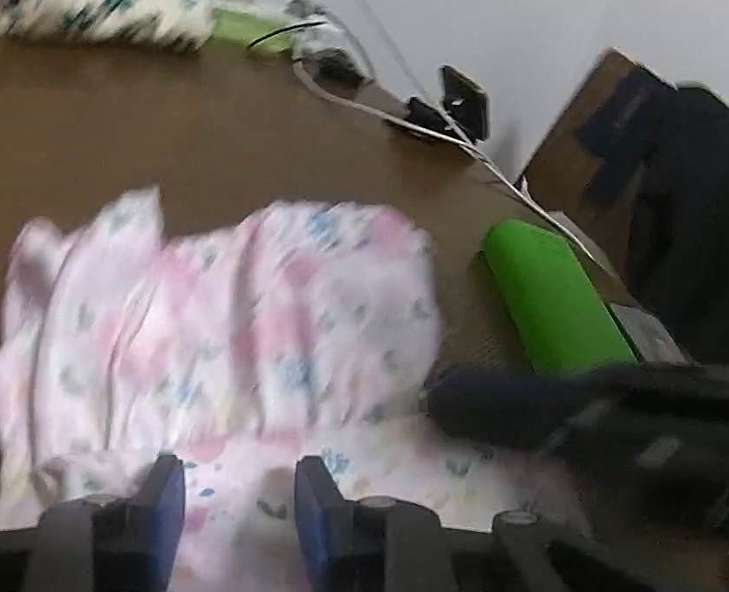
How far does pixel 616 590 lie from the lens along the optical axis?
0.079 metres

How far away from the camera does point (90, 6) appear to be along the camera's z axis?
441mm

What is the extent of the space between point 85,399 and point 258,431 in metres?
0.049

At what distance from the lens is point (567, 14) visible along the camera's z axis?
1.169 metres

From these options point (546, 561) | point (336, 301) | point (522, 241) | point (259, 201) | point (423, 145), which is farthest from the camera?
point (423, 145)

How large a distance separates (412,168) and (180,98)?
20.0cm

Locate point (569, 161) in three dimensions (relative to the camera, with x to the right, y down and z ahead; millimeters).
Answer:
(332, -212, 985)

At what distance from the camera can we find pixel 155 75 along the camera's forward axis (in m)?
0.473

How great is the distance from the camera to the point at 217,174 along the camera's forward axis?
1.247ft

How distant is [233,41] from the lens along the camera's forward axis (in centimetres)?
63.7

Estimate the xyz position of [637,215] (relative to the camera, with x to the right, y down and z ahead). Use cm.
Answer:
(39.2, -11.4, 85.9)

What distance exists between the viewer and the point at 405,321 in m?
0.226

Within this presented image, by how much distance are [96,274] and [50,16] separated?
34.5 cm

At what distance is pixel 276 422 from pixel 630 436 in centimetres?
11.2

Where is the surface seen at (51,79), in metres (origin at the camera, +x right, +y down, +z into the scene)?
(-0.211, -0.154, 0.395)

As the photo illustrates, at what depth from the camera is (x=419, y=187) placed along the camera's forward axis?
1.677 ft

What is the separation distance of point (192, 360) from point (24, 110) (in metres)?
0.261

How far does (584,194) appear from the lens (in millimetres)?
955

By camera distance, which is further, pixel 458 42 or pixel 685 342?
pixel 458 42

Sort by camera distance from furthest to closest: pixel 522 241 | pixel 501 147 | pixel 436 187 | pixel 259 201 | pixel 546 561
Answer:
1. pixel 501 147
2. pixel 436 187
3. pixel 522 241
4. pixel 259 201
5. pixel 546 561

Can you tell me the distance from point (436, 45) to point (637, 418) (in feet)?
3.096

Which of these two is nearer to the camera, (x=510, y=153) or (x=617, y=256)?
(x=617, y=256)

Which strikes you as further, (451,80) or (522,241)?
(451,80)
